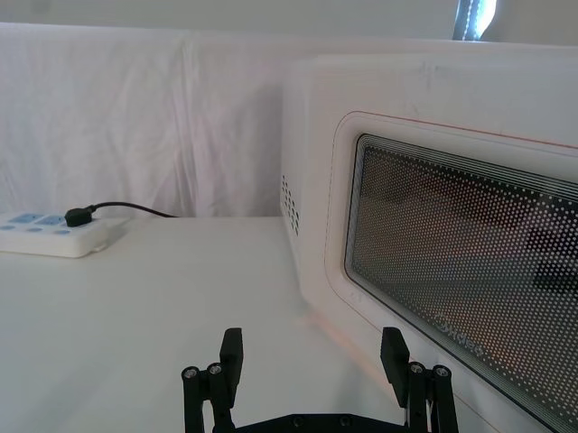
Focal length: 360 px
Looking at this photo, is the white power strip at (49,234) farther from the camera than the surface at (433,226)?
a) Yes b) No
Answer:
a
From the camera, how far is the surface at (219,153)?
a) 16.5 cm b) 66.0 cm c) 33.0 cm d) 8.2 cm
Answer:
b
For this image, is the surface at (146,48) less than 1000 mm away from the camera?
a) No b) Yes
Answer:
b
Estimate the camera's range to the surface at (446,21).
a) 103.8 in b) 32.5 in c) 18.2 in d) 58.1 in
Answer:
b
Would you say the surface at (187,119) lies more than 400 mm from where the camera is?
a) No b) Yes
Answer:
b
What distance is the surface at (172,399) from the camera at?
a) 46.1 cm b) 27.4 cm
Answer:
b
